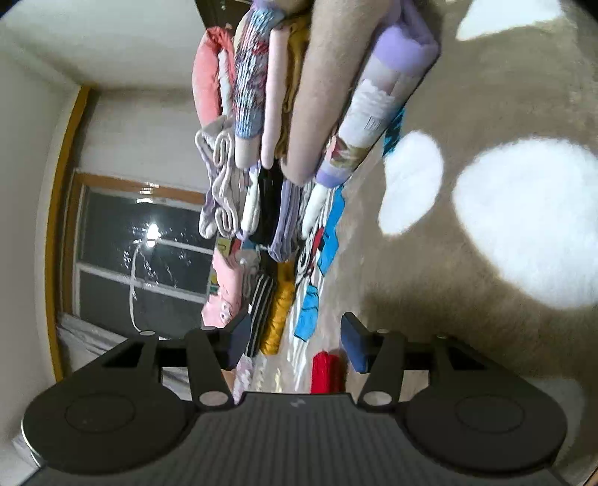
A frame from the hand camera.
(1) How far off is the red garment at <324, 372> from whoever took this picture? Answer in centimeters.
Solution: 18.4 centimeters.
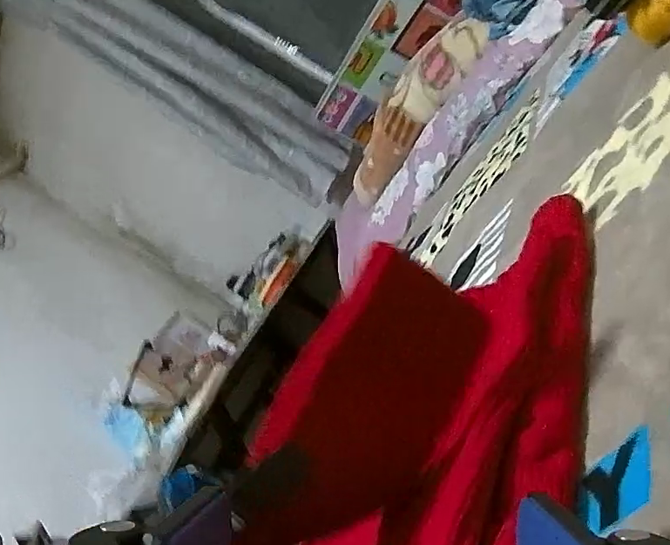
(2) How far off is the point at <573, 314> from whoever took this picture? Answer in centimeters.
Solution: 28.7 centimeters.
